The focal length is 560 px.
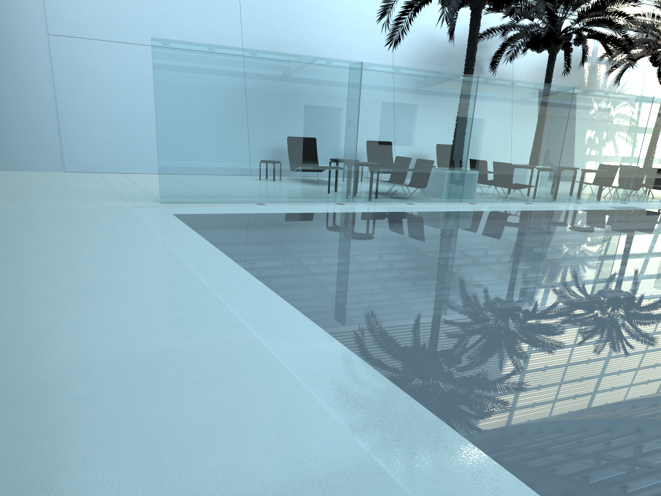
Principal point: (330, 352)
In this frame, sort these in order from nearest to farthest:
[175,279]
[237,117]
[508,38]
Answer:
[175,279]
[237,117]
[508,38]

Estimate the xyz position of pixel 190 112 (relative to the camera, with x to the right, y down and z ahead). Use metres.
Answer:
(-2.45, -4.20, 9.86)

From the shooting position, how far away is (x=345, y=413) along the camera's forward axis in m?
3.07

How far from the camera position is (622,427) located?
314 centimetres

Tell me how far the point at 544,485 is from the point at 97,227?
6929 millimetres

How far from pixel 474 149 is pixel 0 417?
12032 millimetres

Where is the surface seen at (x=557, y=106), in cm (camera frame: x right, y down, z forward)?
(533, -577, 1322)

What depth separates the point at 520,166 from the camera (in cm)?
1337

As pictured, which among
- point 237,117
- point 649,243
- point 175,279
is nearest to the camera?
point 175,279

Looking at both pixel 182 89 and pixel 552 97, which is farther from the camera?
pixel 552 97

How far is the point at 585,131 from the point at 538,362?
1226 centimetres

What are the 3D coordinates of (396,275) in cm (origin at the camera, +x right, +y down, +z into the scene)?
(72, -85, 621)

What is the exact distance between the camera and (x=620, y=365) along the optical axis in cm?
404

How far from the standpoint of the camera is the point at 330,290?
5.46 metres

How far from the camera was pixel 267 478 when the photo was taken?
7.97 ft

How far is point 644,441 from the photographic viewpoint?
3010 mm

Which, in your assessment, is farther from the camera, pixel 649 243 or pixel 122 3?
pixel 122 3

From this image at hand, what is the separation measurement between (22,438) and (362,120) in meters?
10.2

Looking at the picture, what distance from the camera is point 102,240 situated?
6859mm

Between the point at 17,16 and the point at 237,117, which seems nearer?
the point at 237,117

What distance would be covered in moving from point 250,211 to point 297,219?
1032mm

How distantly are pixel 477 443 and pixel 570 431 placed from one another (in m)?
0.59

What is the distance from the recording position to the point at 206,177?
1036cm
